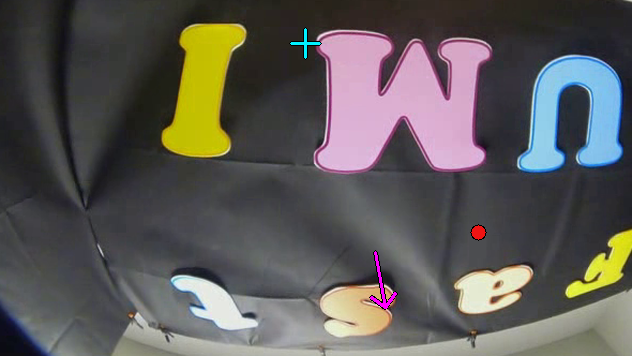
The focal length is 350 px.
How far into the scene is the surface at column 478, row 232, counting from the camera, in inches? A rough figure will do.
Its depth is about 30 inches.
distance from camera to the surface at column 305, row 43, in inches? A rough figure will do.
About 24 inches from the camera.
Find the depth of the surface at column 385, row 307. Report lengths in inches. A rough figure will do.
Around 36 inches.
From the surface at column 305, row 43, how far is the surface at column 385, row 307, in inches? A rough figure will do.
Around 31 inches.
